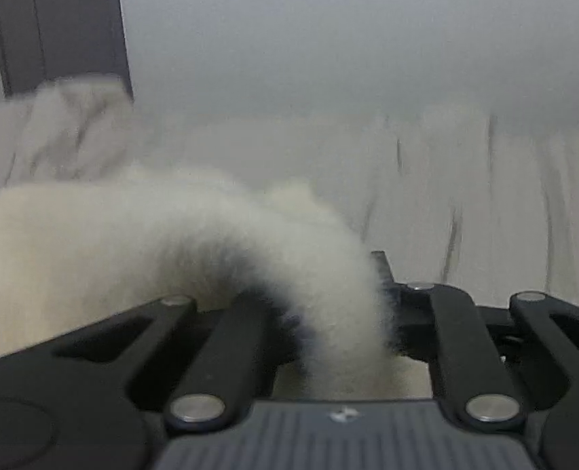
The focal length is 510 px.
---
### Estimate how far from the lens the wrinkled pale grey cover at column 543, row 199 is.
approximately 55.1 cm

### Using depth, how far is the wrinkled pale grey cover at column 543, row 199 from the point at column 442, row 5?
approximately 73.0 cm

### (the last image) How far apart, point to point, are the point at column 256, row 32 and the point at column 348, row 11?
approximately 27.8 cm

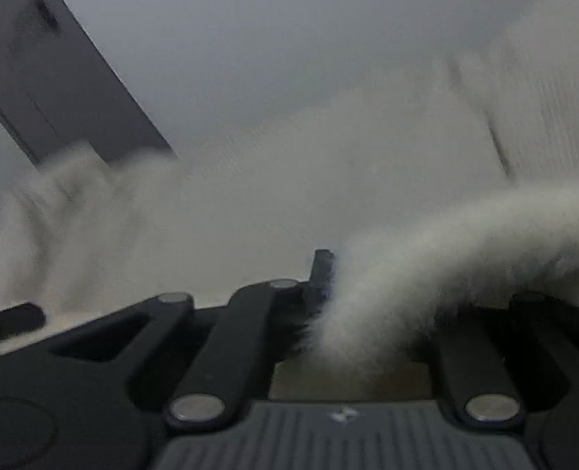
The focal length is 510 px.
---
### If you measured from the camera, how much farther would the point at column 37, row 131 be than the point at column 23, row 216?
approximately 86.5 cm

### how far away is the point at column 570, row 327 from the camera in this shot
approximately 7.7 cm

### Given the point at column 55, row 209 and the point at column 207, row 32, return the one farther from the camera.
the point at column 207, row 32

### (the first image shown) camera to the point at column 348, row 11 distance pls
approximately 117.8 cm

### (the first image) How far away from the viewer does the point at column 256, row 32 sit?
approximately 131.3 cm

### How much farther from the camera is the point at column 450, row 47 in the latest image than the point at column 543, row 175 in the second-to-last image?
22.3 cm

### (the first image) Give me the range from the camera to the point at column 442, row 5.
approximately 107.4 cm

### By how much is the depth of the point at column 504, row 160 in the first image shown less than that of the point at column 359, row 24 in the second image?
21.0 cm

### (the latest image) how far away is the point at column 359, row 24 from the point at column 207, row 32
approximately 34.4 cm

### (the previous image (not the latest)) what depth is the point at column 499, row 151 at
approximately 67.0 cm

